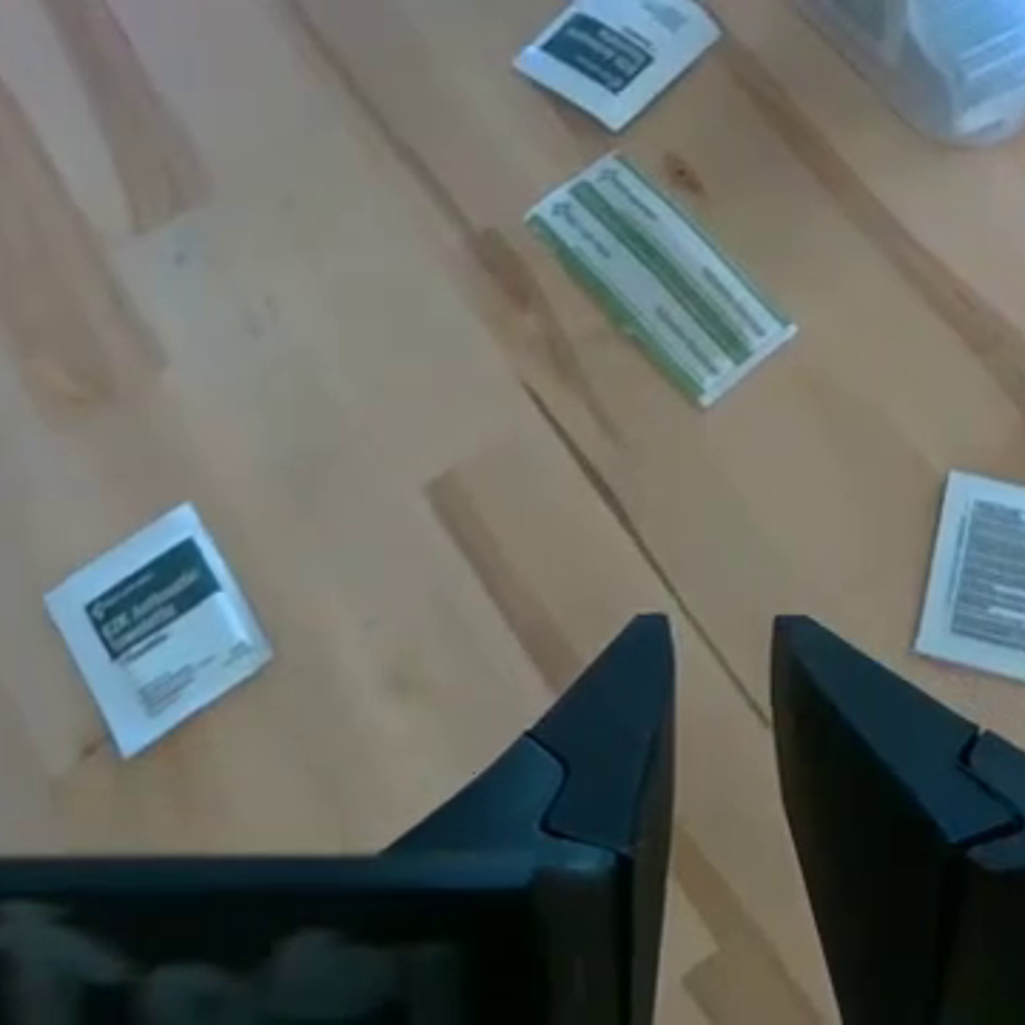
Input: Is pulling the small printed packet at column 155, row 622 to the right in the photo a way to move it away from the greenish strip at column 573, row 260?
Output: no
Input: Scanning this photo from bottom to top, which do you reach first, the greenish strip or the small printed packet at column 155, row 622?
Output: the small printed packet
Input: In this photo, which way should my eyes move to go from the greenish strip to the small printed packet at column 155, row 622, right or left?
Output: left
